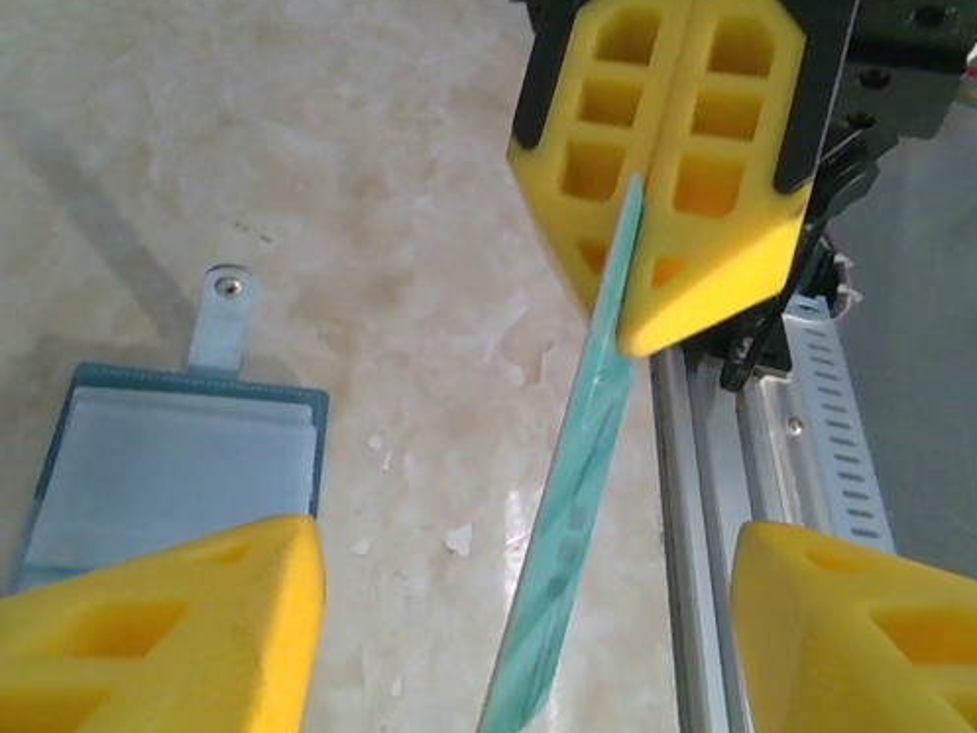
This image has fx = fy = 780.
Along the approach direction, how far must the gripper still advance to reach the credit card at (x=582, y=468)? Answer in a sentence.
In the gripper's forward direction, the gap from the tips to the credit card at (x=582, y=468) measures 1.2 in.

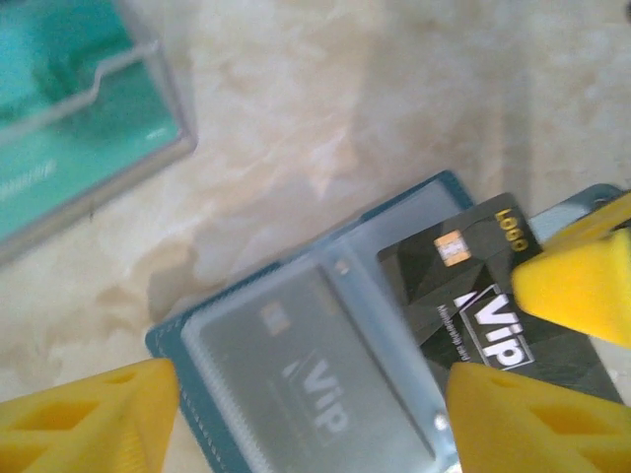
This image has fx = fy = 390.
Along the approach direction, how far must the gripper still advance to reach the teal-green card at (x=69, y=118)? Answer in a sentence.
In the gripper's forward direction, the gap from the tips to the teal-green card at (x=69, y=118) measures 2.7 in.

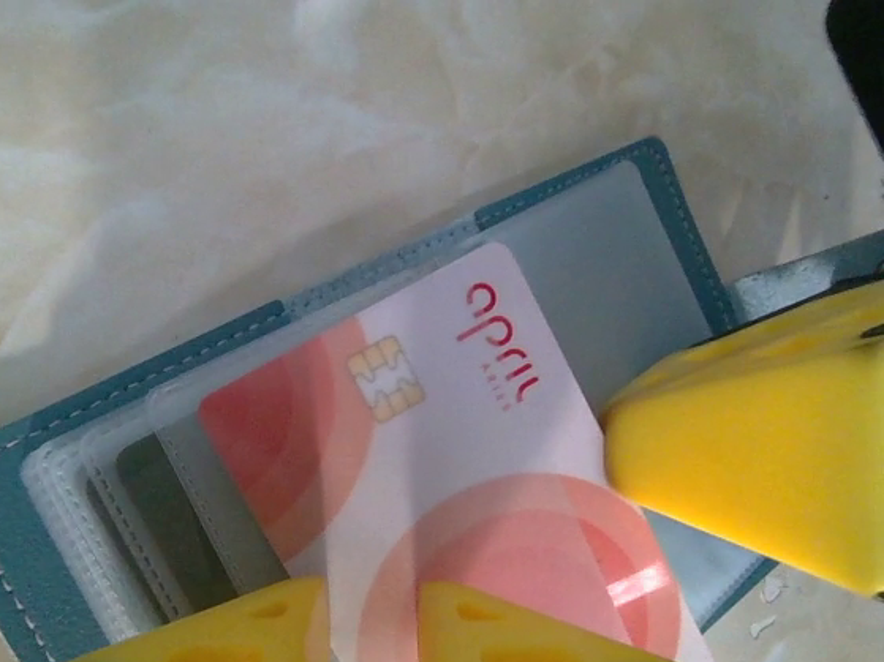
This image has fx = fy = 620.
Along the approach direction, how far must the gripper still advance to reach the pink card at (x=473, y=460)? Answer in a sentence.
In the gripper's forward direction, the gap from the tips to the pink card at (x=473, y=460) measures 0.4 in.

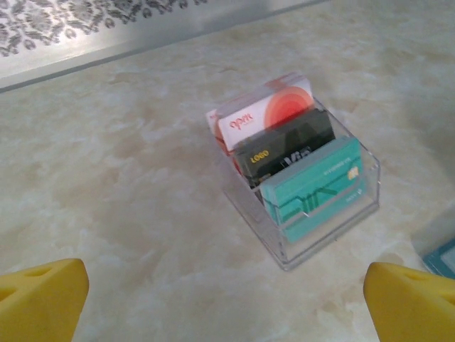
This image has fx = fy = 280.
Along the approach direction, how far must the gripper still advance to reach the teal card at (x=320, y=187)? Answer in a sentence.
In the gripper's forward direction, the gap from the tips to the teal card at (x=320, y=187) measures 4.7 in.

